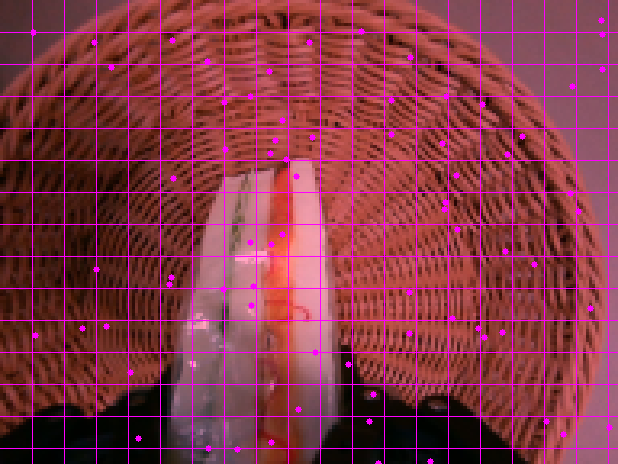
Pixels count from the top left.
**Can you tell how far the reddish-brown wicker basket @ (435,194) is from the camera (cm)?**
20.3

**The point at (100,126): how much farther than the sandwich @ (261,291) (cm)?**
3.2

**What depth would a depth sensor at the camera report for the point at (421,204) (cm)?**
20.3

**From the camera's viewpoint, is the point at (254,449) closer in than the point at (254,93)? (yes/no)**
Yes.

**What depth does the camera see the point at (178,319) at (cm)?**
14.0

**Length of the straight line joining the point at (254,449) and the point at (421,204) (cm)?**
14.3

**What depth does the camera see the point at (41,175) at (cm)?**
16.7

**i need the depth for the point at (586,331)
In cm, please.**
17.2

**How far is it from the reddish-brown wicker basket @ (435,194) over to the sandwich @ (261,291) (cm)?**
11.5

